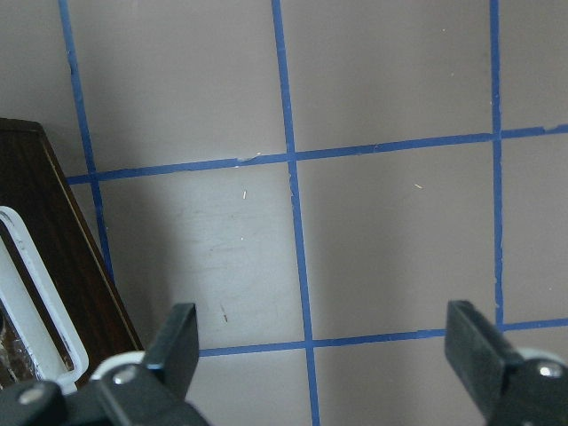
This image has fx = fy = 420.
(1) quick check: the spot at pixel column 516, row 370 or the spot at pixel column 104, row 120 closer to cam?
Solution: the spot at pixel column 516, row 370
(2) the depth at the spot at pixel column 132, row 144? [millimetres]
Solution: approx. 483 mm
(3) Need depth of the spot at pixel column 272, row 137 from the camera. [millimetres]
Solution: approx. 480 mm
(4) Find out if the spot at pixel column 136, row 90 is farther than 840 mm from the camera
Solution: no
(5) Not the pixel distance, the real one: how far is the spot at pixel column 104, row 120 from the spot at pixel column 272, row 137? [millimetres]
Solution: approx. 195 mm
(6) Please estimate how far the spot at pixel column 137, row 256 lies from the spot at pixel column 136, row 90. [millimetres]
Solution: approx. 196 mm
